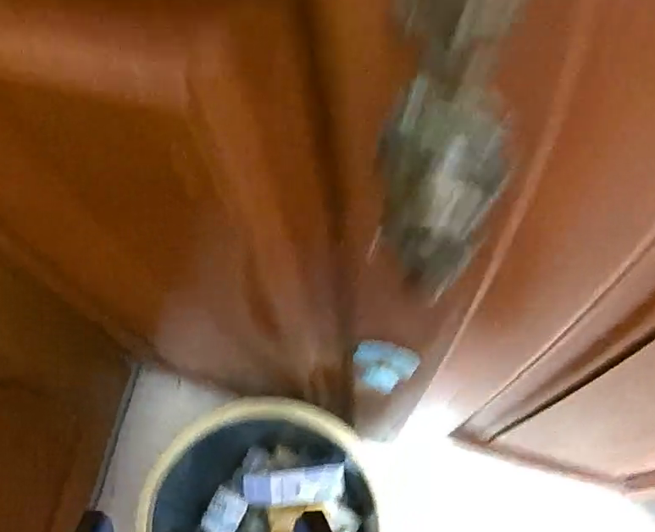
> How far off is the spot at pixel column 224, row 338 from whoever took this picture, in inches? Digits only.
11.1
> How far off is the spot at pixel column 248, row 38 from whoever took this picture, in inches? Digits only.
3.4
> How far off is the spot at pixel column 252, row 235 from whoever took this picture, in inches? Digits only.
6.2
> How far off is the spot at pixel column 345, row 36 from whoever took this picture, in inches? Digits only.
3.2
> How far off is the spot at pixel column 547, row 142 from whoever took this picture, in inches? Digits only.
3.4
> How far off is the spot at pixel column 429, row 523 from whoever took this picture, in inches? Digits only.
22.8
